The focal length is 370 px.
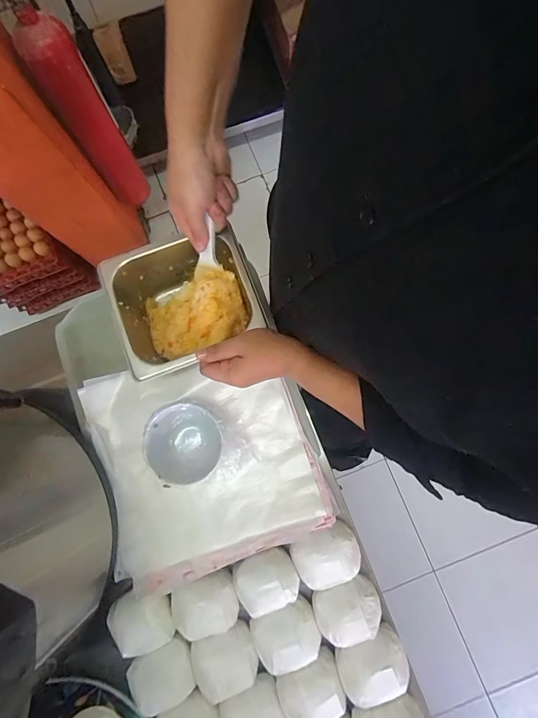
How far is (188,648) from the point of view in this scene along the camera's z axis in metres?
0.460

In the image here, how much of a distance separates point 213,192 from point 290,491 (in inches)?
14.97

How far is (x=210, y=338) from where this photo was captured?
0.448 meters

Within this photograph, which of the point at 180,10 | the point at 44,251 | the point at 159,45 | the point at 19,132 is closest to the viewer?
the point at 180,10

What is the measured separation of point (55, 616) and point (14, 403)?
0.244 m

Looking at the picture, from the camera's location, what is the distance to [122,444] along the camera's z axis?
506mm

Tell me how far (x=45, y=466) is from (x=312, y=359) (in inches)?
14.16

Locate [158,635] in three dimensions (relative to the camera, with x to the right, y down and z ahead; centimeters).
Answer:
(-13.7, 34.1, 46.2)

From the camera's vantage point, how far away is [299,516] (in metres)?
0.485

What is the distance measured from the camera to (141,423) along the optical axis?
51.3cm

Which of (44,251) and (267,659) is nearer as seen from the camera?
(267,659)

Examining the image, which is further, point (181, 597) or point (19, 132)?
point (19, 132)

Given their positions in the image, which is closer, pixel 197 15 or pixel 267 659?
pixel 197 15

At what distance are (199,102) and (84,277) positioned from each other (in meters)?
1.107

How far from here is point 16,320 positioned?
1453 mm

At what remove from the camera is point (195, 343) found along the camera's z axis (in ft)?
1.543

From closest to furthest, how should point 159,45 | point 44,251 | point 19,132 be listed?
point 19,132
point 44,251
point 159,45

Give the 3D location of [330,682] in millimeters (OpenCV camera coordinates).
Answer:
(72, 381, 445)

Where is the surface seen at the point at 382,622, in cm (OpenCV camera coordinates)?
(14.4, 33.4, 47.6)

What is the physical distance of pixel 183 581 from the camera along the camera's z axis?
477mm

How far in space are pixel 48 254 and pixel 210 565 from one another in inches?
42.20

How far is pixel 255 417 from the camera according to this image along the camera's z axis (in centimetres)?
51.6

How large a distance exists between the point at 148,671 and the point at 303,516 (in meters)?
0.259
